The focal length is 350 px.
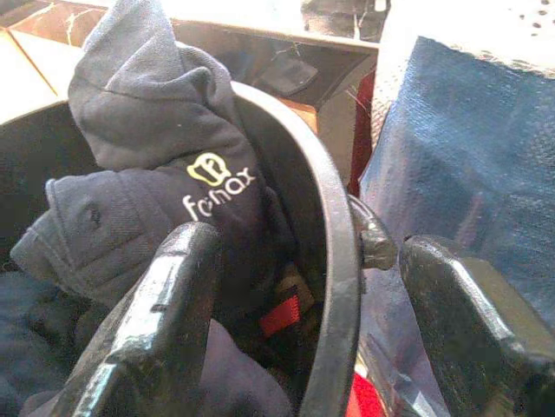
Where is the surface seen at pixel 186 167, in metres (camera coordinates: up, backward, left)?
(0.024, -0.213, 0.055)

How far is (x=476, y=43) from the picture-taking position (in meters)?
0.201

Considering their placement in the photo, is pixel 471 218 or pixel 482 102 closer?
pixel 482 102

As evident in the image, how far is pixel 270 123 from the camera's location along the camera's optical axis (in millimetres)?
201

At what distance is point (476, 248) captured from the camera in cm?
29.4

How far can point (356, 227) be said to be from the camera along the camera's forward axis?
0.137 m

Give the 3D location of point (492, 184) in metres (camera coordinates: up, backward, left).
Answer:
(0.017, -0.255, -0.153)

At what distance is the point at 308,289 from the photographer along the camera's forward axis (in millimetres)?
239

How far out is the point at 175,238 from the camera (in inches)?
3.24

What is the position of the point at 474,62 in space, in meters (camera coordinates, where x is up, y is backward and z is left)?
(0.086, -0.210, -0.116)

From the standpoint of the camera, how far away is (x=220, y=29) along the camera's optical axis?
45.2cm

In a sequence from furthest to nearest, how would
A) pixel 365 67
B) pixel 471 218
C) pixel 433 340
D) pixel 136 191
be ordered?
1. pixel 365 67
2. pixel 471 218
3. pixel 136 191
4. pixel 433 340

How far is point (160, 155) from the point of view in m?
0.220

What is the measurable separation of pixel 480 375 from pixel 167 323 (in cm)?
5.7

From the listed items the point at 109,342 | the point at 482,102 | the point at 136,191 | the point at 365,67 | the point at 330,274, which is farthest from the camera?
the point at 365,67

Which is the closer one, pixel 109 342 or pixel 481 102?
pixel 109 342

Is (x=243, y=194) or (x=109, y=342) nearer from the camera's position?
(x=109, y=342)

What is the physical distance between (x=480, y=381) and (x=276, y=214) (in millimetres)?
174

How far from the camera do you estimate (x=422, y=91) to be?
0.879 feet

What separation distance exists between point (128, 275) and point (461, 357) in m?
0.144

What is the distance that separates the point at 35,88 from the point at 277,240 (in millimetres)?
963

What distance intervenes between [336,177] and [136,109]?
0.418ft

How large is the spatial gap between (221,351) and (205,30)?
1.562ft
